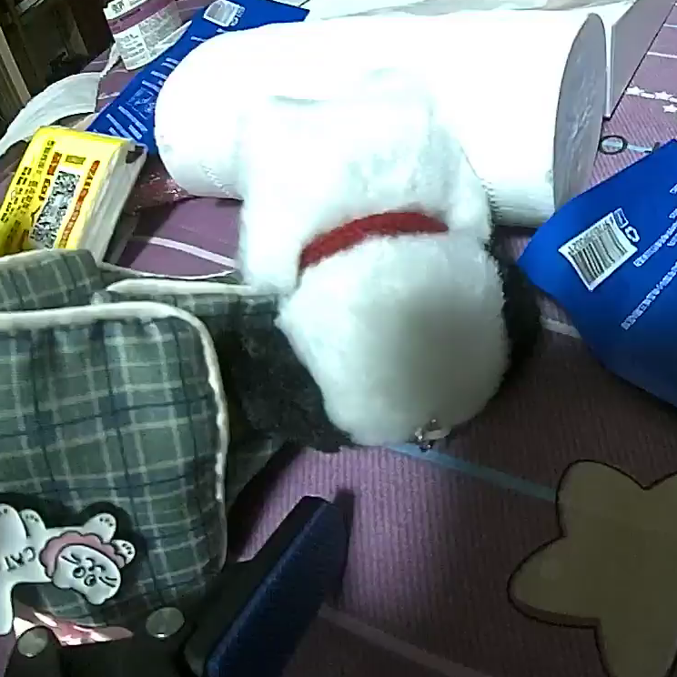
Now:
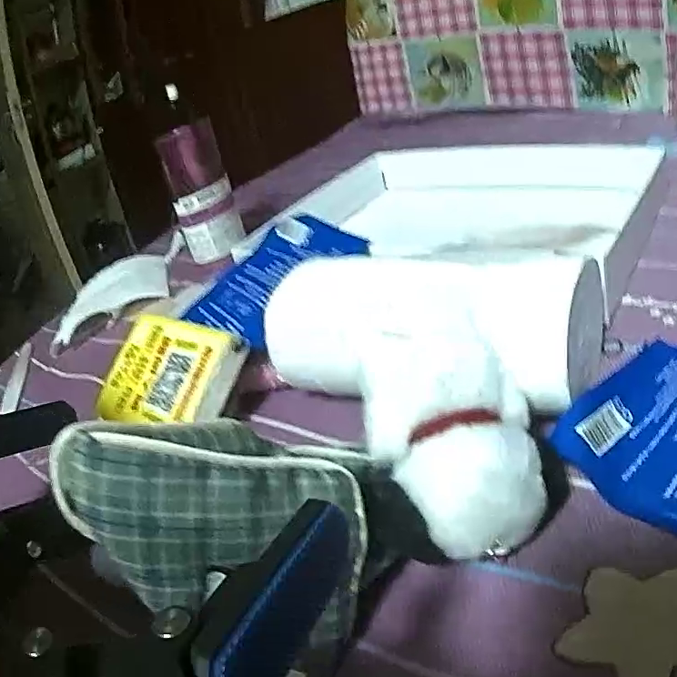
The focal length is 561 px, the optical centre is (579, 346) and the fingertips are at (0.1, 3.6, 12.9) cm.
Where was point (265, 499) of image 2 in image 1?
[55, 379]
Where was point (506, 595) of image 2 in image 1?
[446, 500]
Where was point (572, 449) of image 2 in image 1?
[552, 277]
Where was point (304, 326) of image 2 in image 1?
[202, 113]
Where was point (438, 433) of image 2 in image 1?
[342, 250]
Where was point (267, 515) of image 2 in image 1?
[60, 405]
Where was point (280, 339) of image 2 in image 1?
[170, 135]
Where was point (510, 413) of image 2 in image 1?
[460, 218]
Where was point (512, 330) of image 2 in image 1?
[478, 104]
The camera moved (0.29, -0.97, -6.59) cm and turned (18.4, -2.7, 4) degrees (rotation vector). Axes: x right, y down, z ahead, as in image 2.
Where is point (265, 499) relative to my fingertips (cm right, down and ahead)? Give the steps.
In image 1: (55, 379)
Lens distortion: too large to triangulate
Depth by eye ≈ 12.2 cm
Right of the camera ≈ -7.9 cm
Down from the camera ≈ 3.9 cm
Offset = (right, down, depth) − fingertips = (-7.9, 3.9, 12.2) − (0.1, 3.6, 12.9) = (-8.0, 0.3, -0.7) cm
Would the fingertips close on that exact spot? no
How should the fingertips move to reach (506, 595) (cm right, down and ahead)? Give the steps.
In image 1: (446, 500)
Lens distortion: too large to triangulate
Depth by eye ≈ 16.9 cm
Right of the camera ≈ -2.4 cm
Down from the camera ≈ 8.1 cm
Offset = (right, down, depth) − fingertips = (-2.4, 8.1, 16.9) − (0.1, 3.6, 12.9) = (-2.5, 4.5, 4.0) cm
Would the fingertips close on that exact spot? no
